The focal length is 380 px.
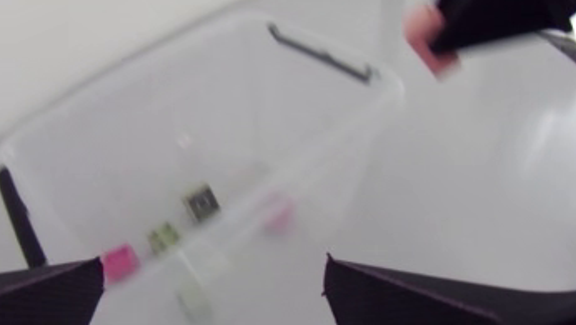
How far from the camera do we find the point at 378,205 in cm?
42.1

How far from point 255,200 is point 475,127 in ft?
1.457

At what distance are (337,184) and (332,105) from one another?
0.099 metres

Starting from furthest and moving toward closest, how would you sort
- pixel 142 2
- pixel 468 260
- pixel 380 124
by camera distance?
pixel 142 2, pixel 468 260, pixel 380 124

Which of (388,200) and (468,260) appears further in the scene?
(388,200)

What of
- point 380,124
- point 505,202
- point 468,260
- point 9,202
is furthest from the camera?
point 505,202

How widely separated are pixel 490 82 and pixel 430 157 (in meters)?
0.263

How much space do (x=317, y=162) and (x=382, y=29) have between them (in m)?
0.598

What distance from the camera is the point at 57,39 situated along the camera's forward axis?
523 mm

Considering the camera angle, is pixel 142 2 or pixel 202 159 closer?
pixel 202 159

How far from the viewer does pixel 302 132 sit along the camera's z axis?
15.93 inches

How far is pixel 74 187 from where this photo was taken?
0.958 ft

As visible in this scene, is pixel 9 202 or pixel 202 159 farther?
pixel 202 159

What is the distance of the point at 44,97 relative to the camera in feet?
1.801

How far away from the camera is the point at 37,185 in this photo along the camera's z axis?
0.262 metres

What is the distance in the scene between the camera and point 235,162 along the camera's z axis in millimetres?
463

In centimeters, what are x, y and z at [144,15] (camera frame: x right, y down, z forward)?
(-26.6, -28.5, 64.7)

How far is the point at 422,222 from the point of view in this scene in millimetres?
404

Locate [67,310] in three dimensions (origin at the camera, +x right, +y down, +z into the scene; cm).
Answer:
(-5.0, 3.5, 7.1)

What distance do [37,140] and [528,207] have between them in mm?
545

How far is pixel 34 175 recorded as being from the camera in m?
0.257

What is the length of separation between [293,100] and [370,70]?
0.347 ft

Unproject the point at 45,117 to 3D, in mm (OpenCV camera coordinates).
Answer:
(-192, -38, 256)
